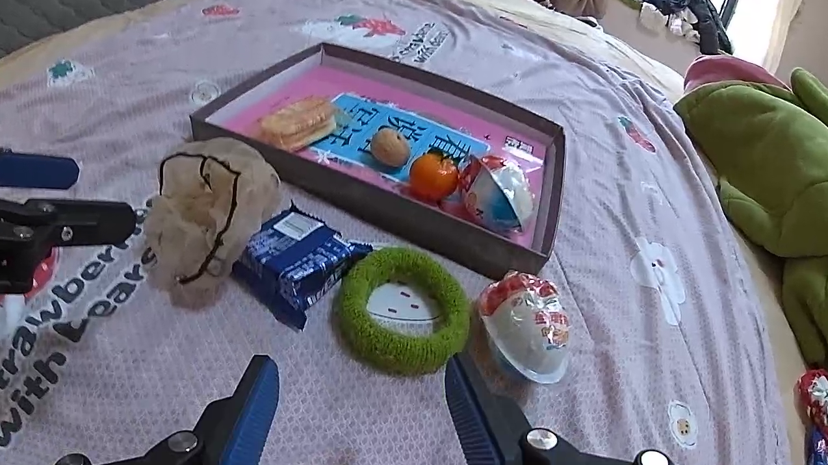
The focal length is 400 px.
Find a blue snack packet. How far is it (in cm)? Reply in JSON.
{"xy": [294, 259], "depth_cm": 21.0}
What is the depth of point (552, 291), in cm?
20.3
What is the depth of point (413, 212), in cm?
26.4
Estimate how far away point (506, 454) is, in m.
0.074
